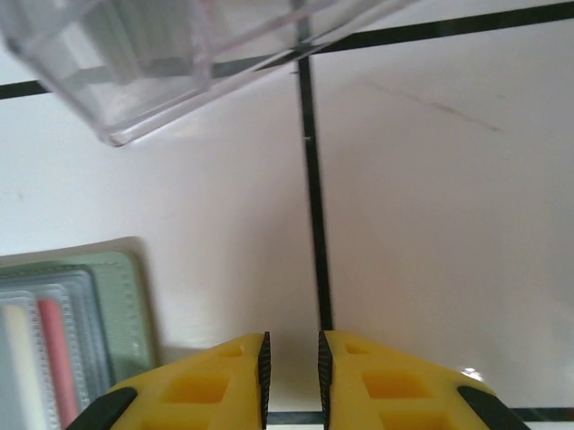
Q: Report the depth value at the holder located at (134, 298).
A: 10.3 cm
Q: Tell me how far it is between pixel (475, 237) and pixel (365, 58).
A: 5.3 cm
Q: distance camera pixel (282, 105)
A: 9.3 cm
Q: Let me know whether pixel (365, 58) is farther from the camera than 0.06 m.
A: yes
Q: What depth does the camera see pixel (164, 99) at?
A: 9.6 cm
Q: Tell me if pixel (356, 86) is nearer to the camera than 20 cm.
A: yes
